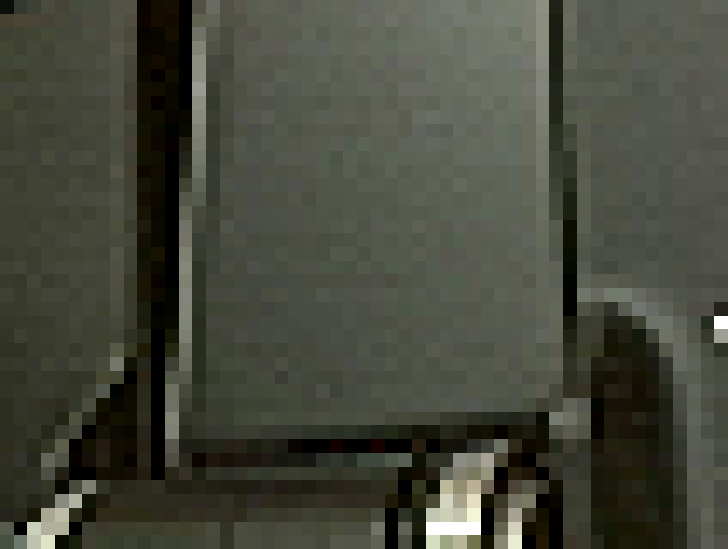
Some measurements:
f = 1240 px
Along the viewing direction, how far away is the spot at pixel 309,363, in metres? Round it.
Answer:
around 0.51 metres
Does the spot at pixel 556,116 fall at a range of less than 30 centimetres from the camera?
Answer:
nope
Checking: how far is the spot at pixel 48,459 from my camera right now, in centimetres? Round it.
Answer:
around 53 centimetres
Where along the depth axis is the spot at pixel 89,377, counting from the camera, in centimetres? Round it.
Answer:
around 53 centimetres
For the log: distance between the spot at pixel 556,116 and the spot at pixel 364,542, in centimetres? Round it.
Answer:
around 21 centimetres
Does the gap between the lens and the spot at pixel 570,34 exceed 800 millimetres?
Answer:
nope
